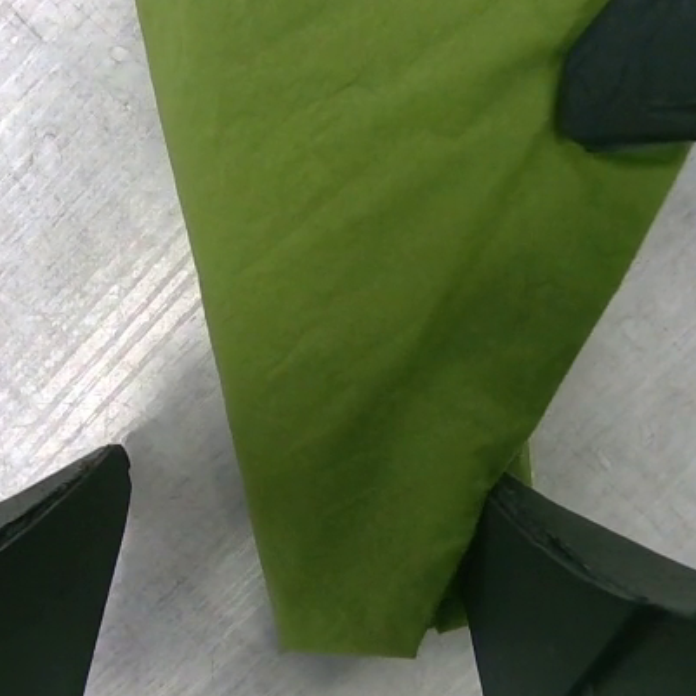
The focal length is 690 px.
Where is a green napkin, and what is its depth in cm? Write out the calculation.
Location: (413, 254)
Opposite edges: (209, 321), (647, 222)
Size in pixels = √((647 − 209)² + (321 − 222)²) = 449 px
Actual size ≈ 7.4 cm
Distance from the camera = focal length × actual size ÷ size in pixels = 690 × 7.4 ÷ 449 = 11.4 cm
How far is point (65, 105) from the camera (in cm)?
14.6
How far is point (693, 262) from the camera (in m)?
0.149
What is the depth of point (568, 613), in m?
0.080
